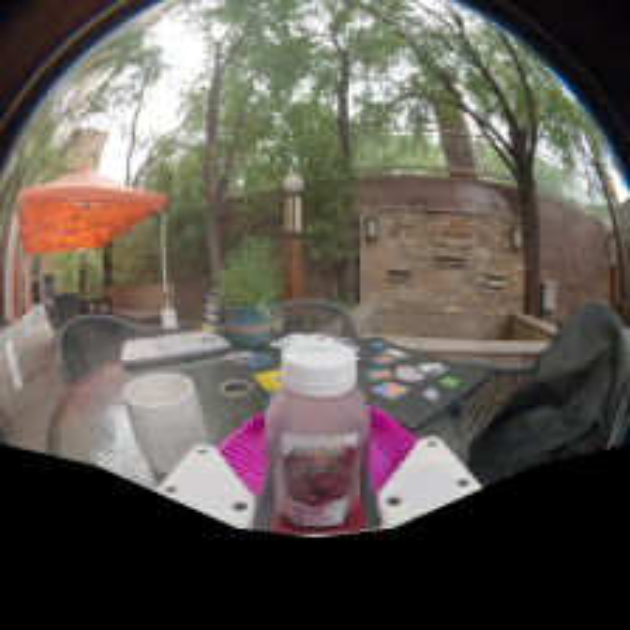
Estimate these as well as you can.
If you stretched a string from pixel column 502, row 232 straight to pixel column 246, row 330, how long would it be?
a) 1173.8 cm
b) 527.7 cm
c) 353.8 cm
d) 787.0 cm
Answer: c
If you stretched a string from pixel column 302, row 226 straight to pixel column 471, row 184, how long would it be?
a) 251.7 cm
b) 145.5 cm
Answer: a
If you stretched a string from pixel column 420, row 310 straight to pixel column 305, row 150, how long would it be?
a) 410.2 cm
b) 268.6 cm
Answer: b
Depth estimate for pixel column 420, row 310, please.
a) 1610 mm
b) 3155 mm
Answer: b
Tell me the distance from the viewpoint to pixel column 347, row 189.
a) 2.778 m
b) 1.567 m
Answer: a
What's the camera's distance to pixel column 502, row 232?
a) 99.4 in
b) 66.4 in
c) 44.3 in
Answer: a
